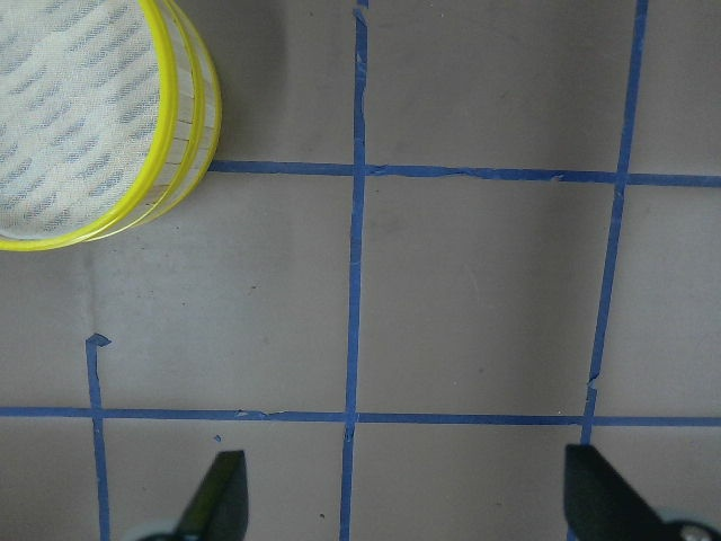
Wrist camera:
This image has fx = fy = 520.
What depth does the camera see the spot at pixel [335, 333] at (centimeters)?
The depth of the spot at pixel [335, 333] is 49.4 centimeters.
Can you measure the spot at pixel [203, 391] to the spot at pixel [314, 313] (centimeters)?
The segment joining the spot at pixel [203, 391] and the spot at pixel [314, 313] has a length of 13.2 centimeters.
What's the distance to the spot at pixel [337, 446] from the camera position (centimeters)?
The spot at pixel [337, 446] appears at a camera distance of 51.8 centimeters.
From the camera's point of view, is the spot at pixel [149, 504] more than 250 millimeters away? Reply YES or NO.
YES
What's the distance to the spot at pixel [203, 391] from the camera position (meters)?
The spot at pixel [203, 391] lies at roughly 0.502 meters from the camera.
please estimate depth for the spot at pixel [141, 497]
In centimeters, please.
The z-distance from the camera to the spot at pixel [141, 497] is 52.4 centimeters.
